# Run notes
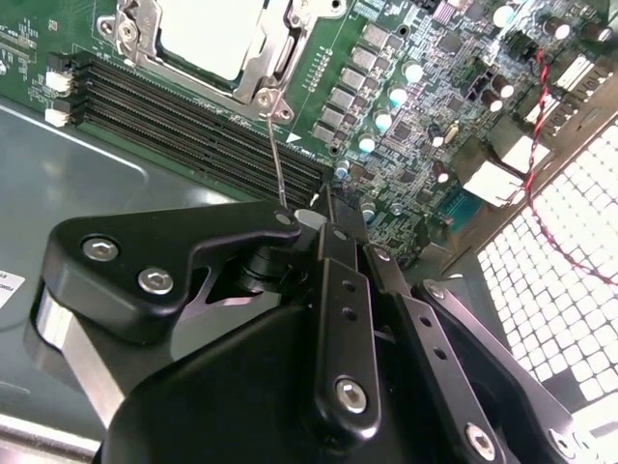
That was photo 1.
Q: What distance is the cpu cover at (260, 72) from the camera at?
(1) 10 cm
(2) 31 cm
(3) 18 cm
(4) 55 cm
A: (3) 18 cm
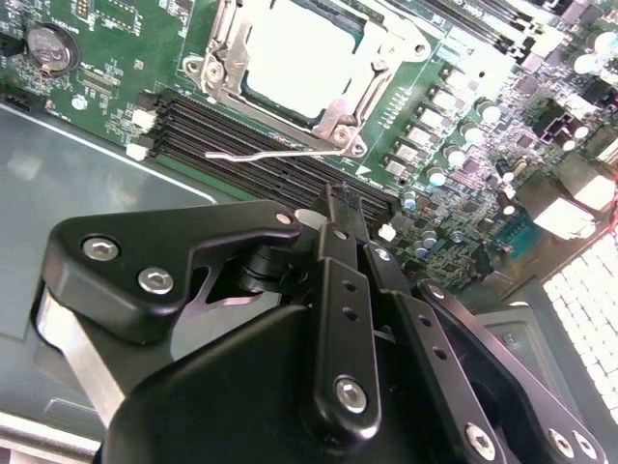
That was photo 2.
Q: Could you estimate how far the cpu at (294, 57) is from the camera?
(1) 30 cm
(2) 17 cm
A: (2) 17 cm
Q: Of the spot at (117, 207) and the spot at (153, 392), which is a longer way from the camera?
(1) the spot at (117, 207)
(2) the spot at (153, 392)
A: (1) the spot at (117, 207)
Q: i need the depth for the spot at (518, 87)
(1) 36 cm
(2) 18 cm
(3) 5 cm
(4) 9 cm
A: (2) 18 cm
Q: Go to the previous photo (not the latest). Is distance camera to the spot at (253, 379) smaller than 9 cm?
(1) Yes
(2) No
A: (1) Yes
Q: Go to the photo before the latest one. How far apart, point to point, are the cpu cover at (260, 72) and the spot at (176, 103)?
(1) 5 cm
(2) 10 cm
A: (1) 5 cm
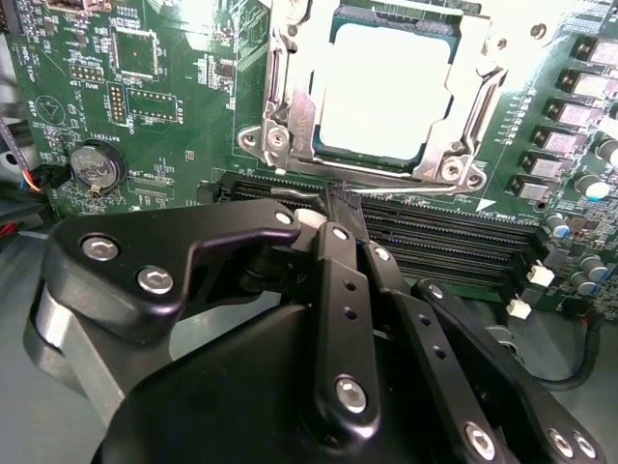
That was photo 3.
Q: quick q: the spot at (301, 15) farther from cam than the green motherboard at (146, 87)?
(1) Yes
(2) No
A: (2) No
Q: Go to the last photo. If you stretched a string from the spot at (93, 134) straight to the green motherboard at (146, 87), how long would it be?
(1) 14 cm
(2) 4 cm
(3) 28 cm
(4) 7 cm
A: (2) 4 cm
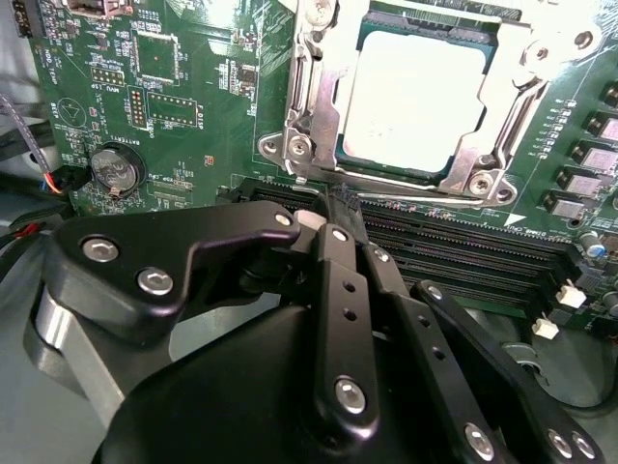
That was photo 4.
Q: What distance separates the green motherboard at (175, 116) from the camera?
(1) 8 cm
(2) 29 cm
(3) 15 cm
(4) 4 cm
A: (3) 15 cm
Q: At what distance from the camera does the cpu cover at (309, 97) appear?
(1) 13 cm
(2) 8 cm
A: (1) 13 cm
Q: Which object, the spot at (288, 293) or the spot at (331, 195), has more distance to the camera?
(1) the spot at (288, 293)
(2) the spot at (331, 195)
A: (2) the spot at (331, 195)
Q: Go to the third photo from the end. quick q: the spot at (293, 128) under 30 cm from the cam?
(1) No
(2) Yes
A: (2) Yes
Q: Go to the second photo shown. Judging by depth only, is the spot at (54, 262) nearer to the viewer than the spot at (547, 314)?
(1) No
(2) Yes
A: (2) Yes
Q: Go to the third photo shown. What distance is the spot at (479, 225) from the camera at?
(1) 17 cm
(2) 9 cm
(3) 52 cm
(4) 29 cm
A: (1) 17 cm
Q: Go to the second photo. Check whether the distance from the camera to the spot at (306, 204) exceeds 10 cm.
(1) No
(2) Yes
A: (2) Yes
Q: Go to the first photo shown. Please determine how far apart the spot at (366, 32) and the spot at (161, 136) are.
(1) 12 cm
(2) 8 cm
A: (1) 12 cm
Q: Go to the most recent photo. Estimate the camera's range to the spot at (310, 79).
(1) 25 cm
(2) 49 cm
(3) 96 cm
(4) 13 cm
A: (4) 13 cm
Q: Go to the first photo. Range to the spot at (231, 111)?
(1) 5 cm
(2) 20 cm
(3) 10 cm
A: (2) 20 cm
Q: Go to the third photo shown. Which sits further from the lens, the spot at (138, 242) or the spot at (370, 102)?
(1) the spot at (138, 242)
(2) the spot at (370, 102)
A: (2) the spot at (370, 102)
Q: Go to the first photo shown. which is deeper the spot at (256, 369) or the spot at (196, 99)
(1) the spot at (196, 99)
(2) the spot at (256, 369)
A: (1) the spot at (196, 99)
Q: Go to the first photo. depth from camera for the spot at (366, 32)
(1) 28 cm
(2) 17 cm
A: (2) 17 cm
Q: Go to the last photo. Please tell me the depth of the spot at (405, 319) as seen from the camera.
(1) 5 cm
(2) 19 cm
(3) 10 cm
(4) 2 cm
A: (3) 10 cm
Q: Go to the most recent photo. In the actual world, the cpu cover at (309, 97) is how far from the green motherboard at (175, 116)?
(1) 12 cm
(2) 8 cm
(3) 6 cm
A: (3) 6 cm
